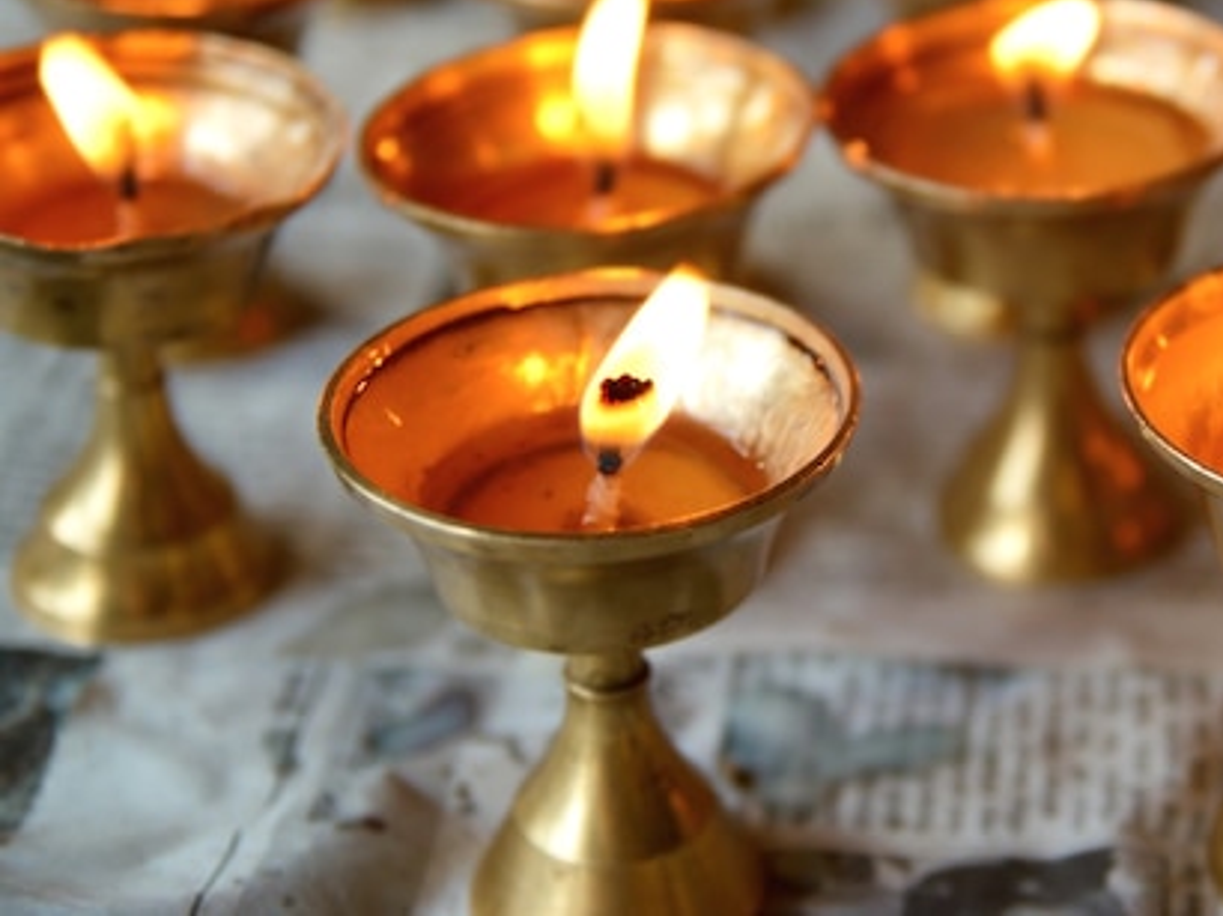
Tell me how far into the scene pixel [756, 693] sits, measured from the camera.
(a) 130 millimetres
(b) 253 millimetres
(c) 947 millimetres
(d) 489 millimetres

(d) 489 millimetres

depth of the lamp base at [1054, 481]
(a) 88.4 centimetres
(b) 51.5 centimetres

(b) 51.5 centimetres

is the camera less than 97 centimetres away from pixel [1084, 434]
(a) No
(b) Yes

(b) Yes

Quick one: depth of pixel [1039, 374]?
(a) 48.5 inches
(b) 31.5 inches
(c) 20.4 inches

(c) 20.4 inches

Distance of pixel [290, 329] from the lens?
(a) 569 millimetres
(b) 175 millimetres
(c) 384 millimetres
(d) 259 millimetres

(a) 569 millimetres

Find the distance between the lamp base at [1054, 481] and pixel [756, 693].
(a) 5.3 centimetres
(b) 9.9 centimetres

(a) 5.3 centimetres

